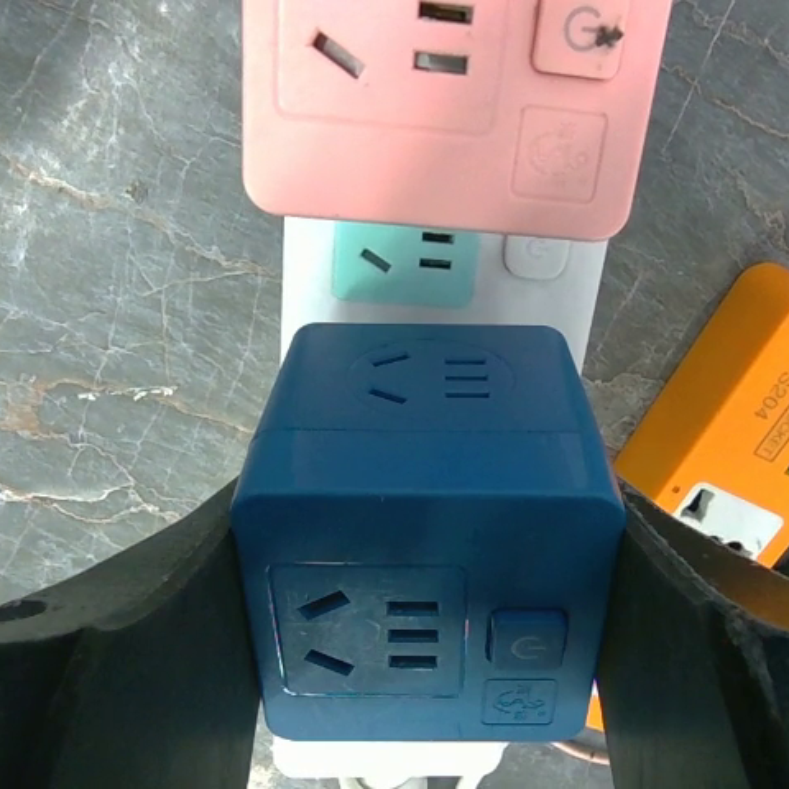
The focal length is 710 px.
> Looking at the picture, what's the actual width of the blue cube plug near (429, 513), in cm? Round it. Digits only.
6
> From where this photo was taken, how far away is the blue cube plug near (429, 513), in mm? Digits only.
105
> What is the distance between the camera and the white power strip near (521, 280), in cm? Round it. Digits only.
17
